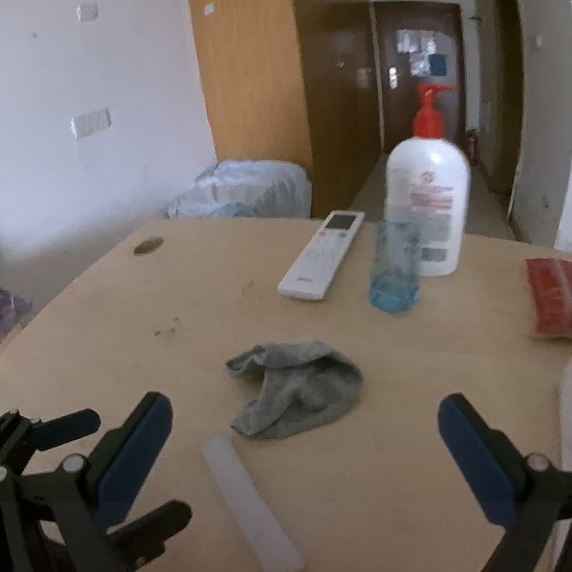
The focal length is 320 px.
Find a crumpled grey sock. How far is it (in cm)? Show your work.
Location: (299, 389)
Endpoints: (292, 343), (299, 433)
Size in pixels = √((299 − 292)² + (433 − 343)²) = 90 px
True size ≈ 6.2 cm
Depth = focal length × true size ÷ size in pixels = 320 × 6.2 ÷ 90 = 22.0 cm
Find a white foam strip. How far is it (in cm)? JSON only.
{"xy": [252, 505], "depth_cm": 16.4}
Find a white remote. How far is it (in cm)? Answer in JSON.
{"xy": [322, 256], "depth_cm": 34.1}
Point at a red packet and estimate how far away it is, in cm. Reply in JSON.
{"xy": [558, 303], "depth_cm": 21.9}
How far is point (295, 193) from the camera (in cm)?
145.1
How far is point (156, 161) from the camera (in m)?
1.244
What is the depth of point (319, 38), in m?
1.289
